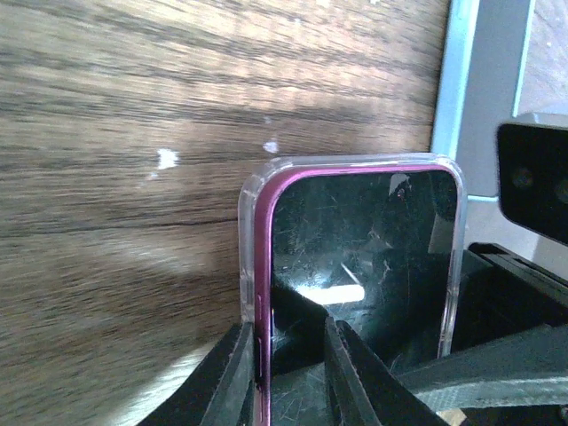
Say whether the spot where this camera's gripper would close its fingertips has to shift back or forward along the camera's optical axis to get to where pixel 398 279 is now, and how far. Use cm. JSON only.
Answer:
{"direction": "forward", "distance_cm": 2.1}

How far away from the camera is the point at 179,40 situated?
83 millimetres

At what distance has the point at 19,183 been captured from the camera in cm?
6.7

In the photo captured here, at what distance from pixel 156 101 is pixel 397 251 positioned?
0.083m

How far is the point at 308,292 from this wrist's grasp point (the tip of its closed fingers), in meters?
0.015

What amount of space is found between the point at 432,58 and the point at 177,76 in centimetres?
12.6

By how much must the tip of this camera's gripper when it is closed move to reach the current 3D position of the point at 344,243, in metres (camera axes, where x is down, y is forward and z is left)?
(-0.027, 0.008, -0.016)

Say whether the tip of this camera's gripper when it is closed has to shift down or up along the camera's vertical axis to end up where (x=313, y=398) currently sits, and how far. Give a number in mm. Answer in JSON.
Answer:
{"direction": "down", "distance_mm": 22}

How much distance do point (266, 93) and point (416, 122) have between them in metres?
0.086

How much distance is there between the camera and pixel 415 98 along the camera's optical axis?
0.155 meters

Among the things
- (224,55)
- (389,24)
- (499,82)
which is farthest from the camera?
(499,82)

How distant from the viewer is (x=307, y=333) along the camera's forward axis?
0.331 ft

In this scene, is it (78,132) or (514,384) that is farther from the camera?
(514,384)

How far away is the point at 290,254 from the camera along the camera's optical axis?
0.309 feet

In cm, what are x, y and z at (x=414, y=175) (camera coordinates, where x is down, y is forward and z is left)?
(-1.3, 11.0, -4.0)

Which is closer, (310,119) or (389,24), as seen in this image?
(310,119)

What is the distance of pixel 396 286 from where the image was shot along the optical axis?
0.116 metres

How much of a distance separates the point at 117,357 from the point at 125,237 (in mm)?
30

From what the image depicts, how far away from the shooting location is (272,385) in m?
0.098

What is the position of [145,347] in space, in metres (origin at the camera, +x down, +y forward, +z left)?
(0.034, 0.088, 0.036)

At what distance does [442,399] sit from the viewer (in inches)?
3.77

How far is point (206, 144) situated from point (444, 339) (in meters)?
0.111

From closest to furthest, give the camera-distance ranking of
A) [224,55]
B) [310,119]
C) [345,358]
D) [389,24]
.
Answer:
[345,358], [224,55], [310,119], [389,24]

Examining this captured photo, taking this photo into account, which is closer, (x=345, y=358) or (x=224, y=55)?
(x=345, y=358)

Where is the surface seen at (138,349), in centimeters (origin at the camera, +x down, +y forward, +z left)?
(3.4, 8.7, 3.7)

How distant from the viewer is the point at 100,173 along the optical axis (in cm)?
7.6

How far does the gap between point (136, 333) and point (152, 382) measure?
1.6cm
